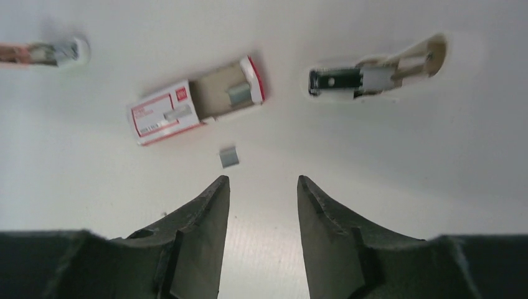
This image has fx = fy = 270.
Operator: Say whether the small white stapler near (373, 78) is less than 20 cm from the pincer tips.
Robot: Yes.
